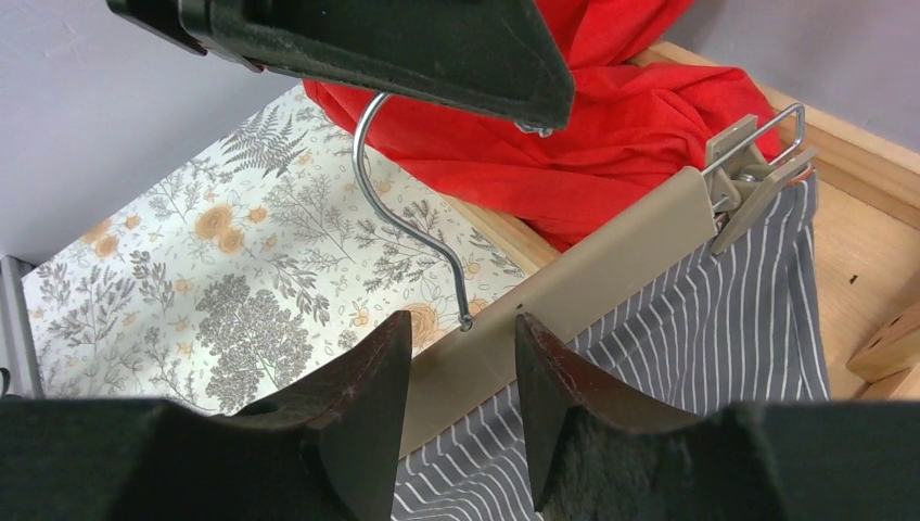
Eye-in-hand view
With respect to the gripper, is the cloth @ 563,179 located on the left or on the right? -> Hmm, right.
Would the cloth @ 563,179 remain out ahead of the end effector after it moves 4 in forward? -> Yes
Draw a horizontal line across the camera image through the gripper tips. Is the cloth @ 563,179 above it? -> Yes.
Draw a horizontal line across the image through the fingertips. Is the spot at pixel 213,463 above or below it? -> The spot at pixel 213,463 appears below the fingertips in the image.
